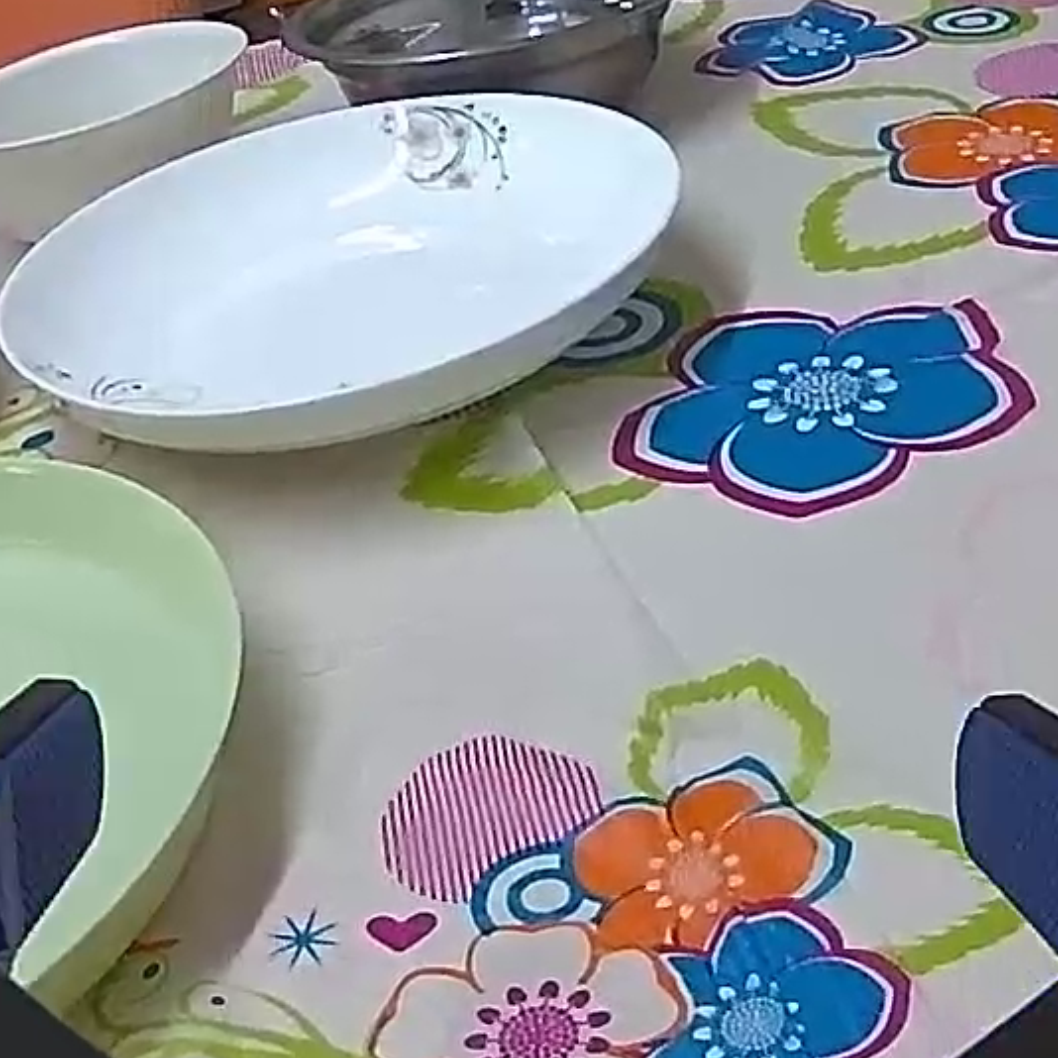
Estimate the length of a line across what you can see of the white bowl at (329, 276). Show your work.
Real size ~ 17.1 cm
Opposite edges: (11, 364), (677, 186)
Size in the image = sqrt((677 - 11)**2 + (364 - 186)**2) = 689 px
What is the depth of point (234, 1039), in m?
0.196
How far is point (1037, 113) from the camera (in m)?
0.447
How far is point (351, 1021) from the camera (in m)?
0.198
